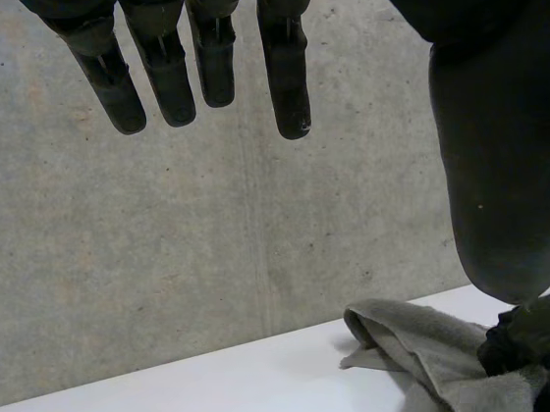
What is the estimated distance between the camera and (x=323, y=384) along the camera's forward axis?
0.525 metres

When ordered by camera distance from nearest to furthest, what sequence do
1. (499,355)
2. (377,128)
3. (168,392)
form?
(499,355), (168,392), (377,128)

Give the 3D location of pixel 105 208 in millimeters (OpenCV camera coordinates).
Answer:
(-259, 4, 597)

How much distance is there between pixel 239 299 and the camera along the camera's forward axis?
2.210ft

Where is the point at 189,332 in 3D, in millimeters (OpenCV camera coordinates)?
(-145, 213, 647)

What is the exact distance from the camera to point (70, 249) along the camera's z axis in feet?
1.917

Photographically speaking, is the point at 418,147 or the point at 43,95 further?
the point at 418,147

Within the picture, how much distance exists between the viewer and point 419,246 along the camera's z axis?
79.4cm

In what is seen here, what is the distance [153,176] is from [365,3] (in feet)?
1.645

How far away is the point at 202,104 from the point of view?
2.082ft

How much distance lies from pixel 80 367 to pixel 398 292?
0.592m

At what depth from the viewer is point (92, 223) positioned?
592 millimetres

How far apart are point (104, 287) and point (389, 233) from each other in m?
0.527

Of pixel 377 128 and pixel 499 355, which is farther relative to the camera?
pixel 377 128

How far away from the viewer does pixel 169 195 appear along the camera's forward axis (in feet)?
2.054

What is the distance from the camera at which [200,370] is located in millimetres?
602

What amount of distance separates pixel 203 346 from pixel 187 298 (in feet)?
0.298
